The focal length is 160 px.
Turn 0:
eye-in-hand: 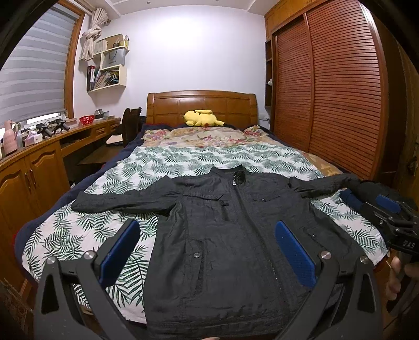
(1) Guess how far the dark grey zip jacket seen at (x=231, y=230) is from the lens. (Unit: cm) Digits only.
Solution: 39.8
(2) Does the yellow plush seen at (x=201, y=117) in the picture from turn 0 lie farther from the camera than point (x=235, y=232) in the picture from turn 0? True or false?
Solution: true
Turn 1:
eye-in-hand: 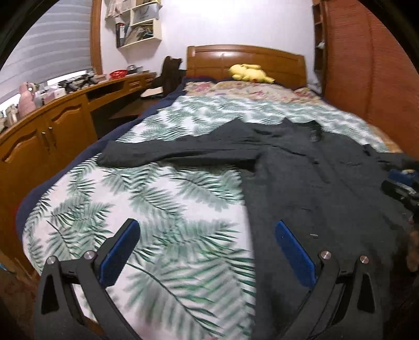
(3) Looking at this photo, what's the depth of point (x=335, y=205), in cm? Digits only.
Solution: 20.4
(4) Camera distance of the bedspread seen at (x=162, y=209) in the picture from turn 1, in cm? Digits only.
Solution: 23.3
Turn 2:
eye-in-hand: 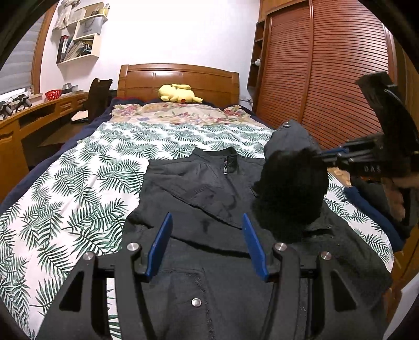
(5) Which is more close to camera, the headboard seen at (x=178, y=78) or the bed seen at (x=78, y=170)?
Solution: bed
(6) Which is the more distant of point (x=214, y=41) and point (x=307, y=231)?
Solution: point (x=214, y=41)
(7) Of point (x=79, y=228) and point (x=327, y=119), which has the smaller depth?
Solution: point (x=79, y=228)
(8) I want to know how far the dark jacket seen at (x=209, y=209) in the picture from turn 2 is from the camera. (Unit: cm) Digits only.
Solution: 33.6
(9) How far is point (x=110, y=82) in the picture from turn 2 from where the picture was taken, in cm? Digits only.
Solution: 111.9
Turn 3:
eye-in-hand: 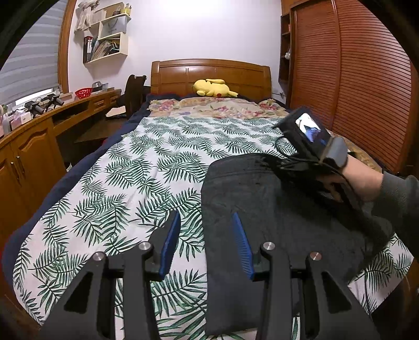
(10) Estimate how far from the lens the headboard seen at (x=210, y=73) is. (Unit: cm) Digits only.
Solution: 157.8
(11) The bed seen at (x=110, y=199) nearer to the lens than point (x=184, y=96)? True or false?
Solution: true
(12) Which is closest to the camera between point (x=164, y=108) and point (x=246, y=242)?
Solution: point (x=246, y=242)
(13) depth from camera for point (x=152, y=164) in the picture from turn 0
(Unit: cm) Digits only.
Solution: 86.0
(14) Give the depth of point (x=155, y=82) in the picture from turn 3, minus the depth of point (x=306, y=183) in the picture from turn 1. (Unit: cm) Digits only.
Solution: 129.8
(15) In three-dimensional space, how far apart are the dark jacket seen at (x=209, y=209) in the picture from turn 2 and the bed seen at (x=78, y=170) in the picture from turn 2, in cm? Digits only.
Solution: 44.3
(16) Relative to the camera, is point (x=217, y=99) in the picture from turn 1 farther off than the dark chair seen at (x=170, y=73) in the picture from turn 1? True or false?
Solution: false
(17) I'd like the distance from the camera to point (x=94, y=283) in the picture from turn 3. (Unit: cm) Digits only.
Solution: 4.5
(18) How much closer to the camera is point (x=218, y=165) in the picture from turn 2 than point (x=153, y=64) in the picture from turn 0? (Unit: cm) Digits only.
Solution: 115.5
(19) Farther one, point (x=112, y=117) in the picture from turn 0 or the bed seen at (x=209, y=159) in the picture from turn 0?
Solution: point (x=112, y=117) in the picture from turn 0
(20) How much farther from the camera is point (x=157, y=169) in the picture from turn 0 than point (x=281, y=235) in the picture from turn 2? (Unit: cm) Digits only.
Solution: 52.2
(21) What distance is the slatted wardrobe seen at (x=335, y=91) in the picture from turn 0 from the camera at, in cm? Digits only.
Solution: 73.0
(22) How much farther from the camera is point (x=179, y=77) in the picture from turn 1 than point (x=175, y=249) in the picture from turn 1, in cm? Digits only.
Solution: 123.2
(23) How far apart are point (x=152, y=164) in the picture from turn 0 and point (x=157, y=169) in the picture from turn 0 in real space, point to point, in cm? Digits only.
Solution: 7.3
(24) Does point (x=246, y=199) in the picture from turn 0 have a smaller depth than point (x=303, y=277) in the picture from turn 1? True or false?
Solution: false
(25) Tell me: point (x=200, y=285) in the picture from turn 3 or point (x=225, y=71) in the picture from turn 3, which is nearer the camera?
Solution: point (x=200, y=285) in the picture from turn 3
